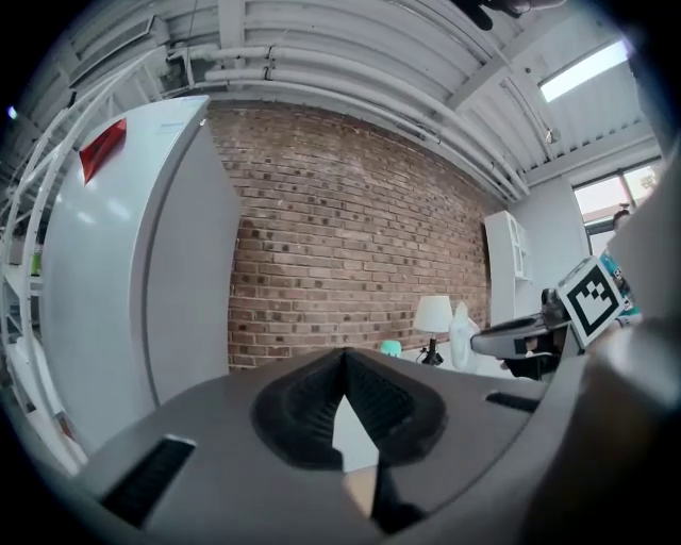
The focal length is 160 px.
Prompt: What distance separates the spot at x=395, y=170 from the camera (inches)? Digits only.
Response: 42.5

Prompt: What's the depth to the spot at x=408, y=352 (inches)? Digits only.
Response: 35.6

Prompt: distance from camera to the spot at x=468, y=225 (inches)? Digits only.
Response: 52.3

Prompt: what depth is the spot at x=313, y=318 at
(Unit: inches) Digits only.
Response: 31.5

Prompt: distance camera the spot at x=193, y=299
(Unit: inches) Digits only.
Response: 13.6

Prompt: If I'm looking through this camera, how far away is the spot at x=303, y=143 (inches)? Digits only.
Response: 34.4

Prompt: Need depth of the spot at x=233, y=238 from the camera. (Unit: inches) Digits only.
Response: 24.7

